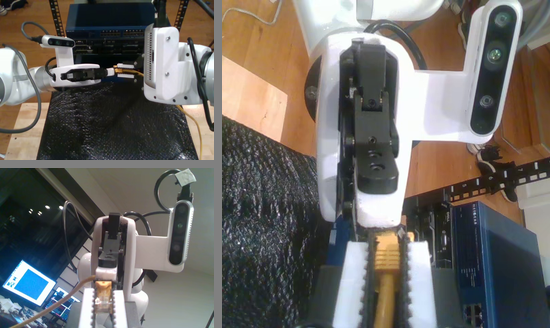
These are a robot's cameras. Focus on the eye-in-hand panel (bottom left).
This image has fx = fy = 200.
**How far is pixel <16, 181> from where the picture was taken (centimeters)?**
roughly 209.0cm

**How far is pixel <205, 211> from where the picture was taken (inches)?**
roughly 69.1in

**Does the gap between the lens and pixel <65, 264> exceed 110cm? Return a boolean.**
true

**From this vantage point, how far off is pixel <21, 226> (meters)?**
roughly 2.218m

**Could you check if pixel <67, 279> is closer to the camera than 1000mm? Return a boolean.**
false

